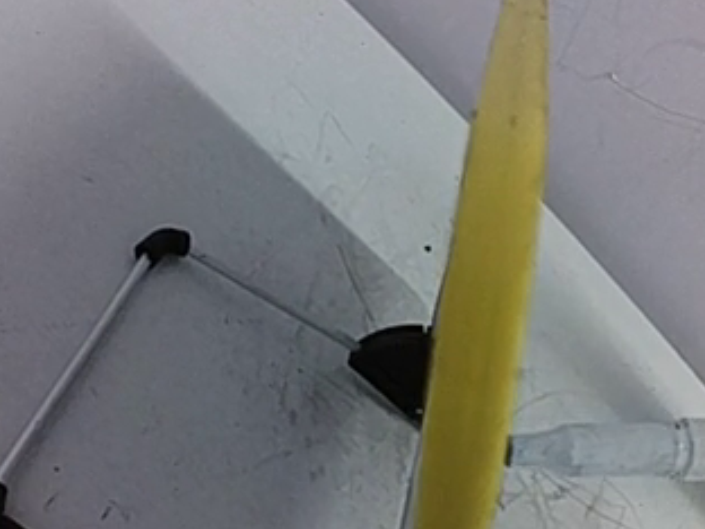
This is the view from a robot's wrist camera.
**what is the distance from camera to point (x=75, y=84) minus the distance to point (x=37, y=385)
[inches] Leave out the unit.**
4.2

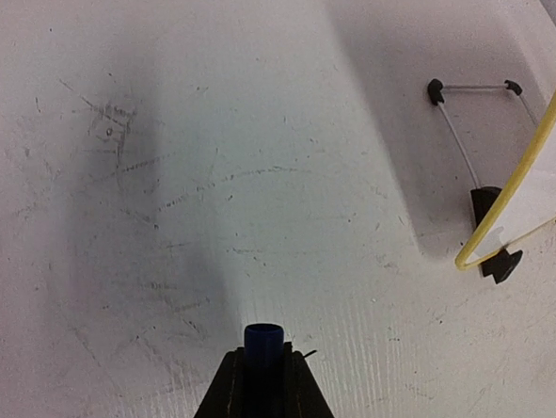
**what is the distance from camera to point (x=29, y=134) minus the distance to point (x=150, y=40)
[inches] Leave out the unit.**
-1.3

